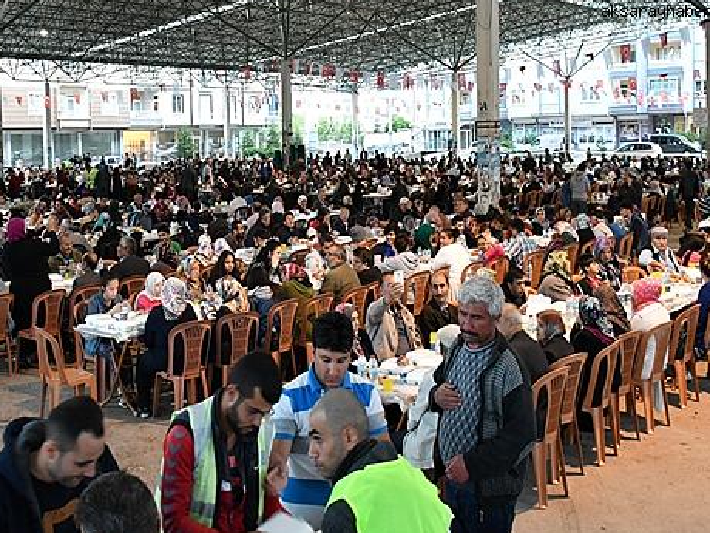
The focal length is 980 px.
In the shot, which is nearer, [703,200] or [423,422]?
[423,422]

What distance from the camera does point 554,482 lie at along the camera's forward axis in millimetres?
6162

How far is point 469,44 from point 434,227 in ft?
96.5

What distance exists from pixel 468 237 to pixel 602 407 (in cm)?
604

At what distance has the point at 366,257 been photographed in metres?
10.4

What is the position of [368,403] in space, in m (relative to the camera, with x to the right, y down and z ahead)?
(0.05, 0.52, 3.72)

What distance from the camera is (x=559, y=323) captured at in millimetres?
6485

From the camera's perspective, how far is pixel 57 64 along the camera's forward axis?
39.5 m

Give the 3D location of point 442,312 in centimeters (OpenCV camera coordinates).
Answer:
(71, 38, 805)

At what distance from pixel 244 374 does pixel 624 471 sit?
4108 millimetres

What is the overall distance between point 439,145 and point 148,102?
1802 centimetres

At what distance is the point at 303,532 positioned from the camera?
322cm

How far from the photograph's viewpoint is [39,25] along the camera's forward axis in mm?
32325

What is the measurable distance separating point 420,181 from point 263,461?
72.2ft

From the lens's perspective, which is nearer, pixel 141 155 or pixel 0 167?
pixel 0 167

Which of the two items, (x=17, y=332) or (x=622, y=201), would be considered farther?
(x=622, y=201)

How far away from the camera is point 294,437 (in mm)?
3677

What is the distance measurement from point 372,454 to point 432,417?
1.11 metres

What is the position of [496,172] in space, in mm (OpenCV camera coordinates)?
(2486, -1659, 17379)

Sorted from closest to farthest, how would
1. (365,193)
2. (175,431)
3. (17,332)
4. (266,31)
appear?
(175,431), (17,332), (365,193), (266,31)

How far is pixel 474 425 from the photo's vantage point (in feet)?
11.9

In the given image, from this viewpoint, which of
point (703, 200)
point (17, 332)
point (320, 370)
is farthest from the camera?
point (703, 200)

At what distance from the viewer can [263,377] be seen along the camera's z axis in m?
3.01
